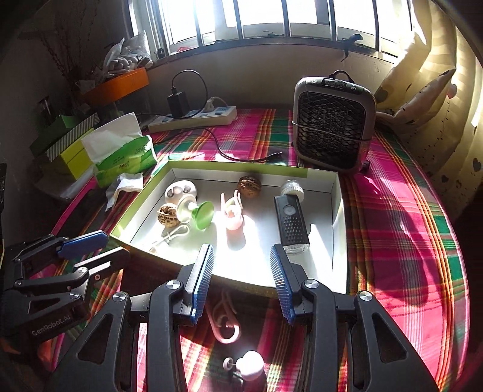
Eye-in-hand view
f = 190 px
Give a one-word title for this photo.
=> Tabletop
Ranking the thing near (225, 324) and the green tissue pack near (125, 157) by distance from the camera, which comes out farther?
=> The green tissue pack
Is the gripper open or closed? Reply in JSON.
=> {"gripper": "open"}
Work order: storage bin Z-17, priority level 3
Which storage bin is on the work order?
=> The storage bin is Z-17.
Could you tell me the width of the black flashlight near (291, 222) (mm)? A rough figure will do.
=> 26mm
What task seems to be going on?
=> Sorting small items into a tray
